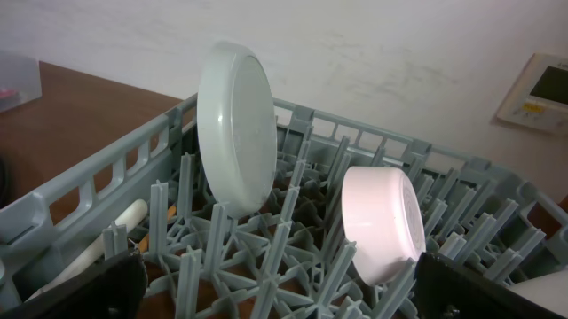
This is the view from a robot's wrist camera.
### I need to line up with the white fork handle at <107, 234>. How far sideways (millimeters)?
111 millimeters to the left

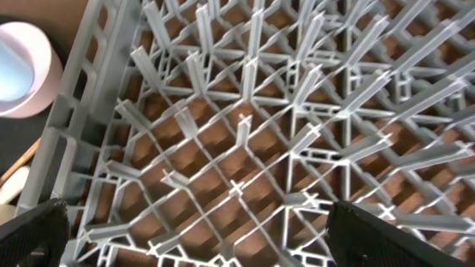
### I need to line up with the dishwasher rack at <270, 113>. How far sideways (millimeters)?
79 millimeters to the right

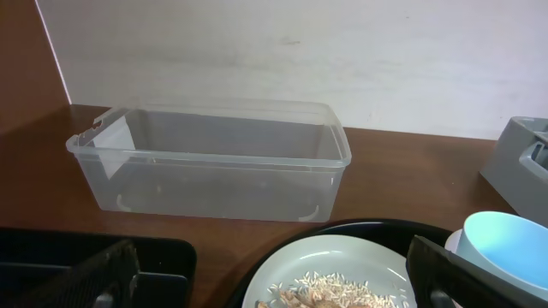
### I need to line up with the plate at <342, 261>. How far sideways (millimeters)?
72 millimeters to the right

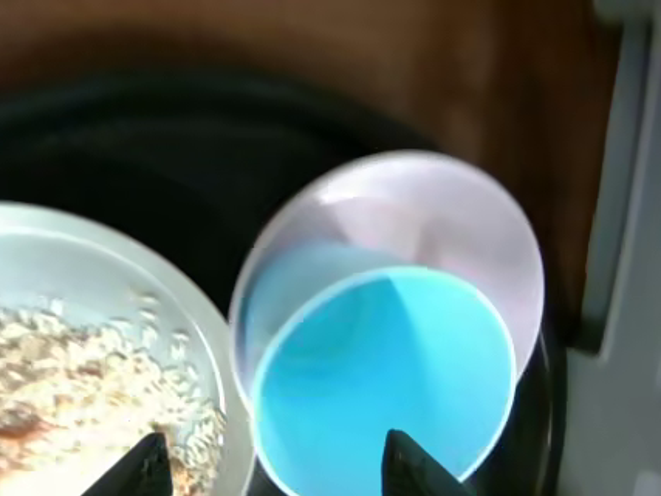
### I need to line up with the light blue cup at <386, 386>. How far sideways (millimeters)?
40 millimeters to the right

